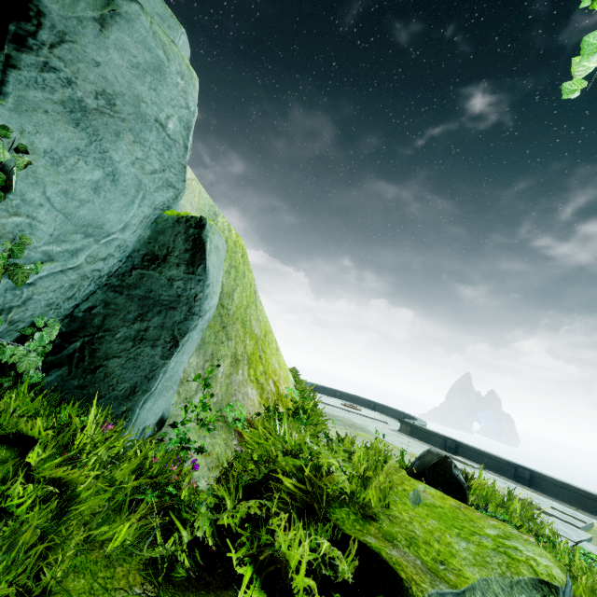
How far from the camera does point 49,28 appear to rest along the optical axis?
2506mm

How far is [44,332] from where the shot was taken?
113 inches

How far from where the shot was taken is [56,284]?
2764 mm

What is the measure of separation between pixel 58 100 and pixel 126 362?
8.24 feet

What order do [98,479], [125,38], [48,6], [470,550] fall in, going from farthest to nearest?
[125,38], [48,6], [470,550], [98,479]

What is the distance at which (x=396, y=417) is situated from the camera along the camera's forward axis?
2848 cm

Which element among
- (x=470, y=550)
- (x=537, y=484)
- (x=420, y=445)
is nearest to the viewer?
(x=470, y=550)

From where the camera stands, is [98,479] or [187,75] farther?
[187,75]

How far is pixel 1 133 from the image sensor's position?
221 centimetres

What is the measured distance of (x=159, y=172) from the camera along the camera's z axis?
3484mm

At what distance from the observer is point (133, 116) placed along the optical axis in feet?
10.1

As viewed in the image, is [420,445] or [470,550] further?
[420,445]

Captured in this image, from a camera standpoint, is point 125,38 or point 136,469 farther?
point 125,38

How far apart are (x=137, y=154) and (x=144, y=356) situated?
220 cm

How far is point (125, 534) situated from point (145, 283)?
2343 mm

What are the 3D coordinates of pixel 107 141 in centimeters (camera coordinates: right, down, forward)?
(-187, -154, 293)

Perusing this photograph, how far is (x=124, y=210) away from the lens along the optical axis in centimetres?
321

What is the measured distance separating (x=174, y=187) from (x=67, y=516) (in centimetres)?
334

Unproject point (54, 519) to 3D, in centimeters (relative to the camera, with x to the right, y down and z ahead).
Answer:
(-158, 143, 194)

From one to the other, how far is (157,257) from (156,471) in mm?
2272

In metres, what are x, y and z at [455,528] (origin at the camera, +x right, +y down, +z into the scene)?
(1.42, 2.08, 2.71)

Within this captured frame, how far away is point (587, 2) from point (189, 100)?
3597 mm

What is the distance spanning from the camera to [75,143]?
2713mm
